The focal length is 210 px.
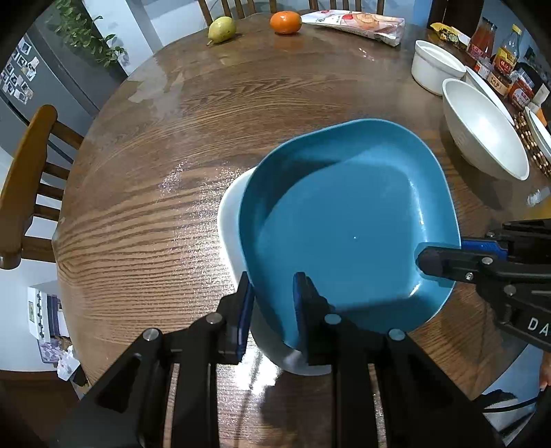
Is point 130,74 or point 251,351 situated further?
point 130,74

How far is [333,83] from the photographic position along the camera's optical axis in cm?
21.5

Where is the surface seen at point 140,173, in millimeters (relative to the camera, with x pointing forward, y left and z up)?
(201, 156, 60)

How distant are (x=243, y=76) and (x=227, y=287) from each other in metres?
0.268

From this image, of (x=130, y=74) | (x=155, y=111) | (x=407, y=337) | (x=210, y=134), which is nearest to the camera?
(x=407, y=337)

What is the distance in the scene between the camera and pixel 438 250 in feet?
0.328

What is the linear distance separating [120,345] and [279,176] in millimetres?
216

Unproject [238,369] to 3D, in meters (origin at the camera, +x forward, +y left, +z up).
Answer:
(0.130, 0.029, -0.108)

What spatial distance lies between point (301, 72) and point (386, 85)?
0.118m

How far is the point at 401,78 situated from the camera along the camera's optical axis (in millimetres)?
216

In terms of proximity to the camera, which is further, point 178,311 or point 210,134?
point 210,134

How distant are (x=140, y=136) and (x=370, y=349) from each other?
0.320 m

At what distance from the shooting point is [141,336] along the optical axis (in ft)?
0.200

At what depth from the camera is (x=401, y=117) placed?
18.9cm

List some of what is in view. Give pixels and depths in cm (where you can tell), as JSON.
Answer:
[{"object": "wide white bowl", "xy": [482, 134]}, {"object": "snack packet", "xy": [358, 25]}, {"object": "pear", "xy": [221, 29]}, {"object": "straight-walled white pot", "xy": [435, 65]}, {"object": "white oblong dish", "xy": [228, 234], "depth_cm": 13.5}, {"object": "sauce bottles", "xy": [506, 58]}]

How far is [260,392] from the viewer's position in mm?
122

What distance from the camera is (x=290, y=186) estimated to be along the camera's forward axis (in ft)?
0.429

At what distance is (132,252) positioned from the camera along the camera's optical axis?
17.0cm
